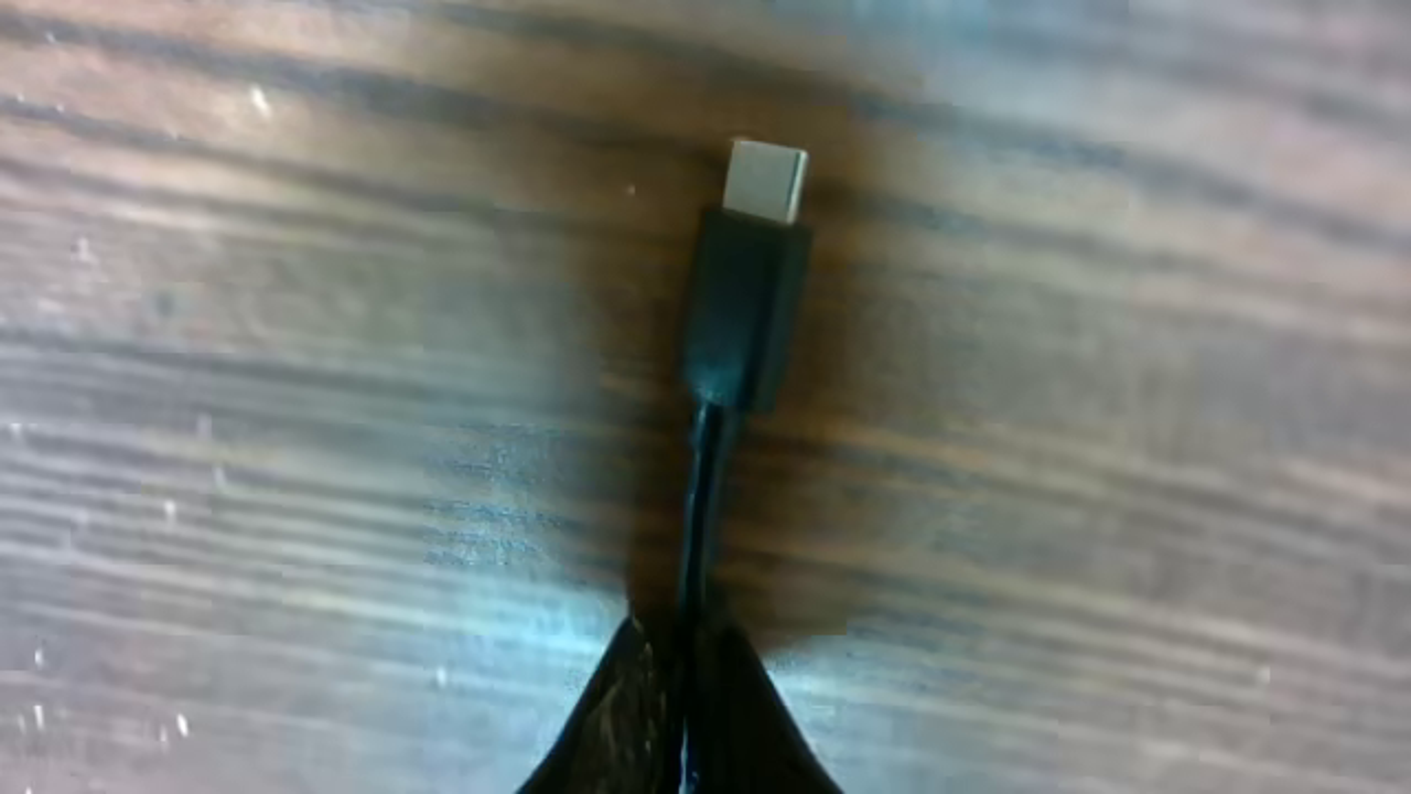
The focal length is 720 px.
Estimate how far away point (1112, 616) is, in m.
0.095
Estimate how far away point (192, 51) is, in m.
0.076
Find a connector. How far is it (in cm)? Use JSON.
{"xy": [752, 241], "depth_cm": 7.3}
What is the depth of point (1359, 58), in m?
0.072
